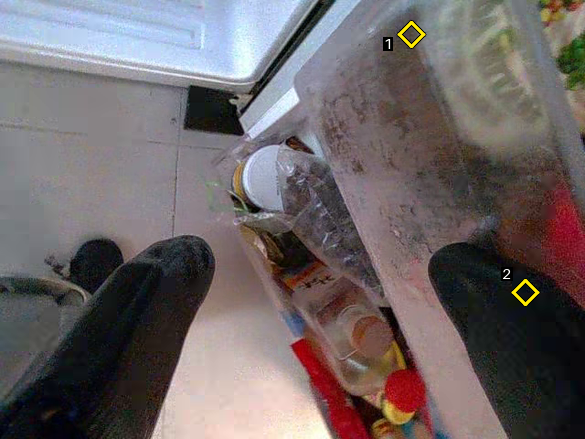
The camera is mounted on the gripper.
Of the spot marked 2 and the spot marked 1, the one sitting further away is the spot marked 1.
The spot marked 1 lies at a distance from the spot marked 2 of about 66 millimeters.
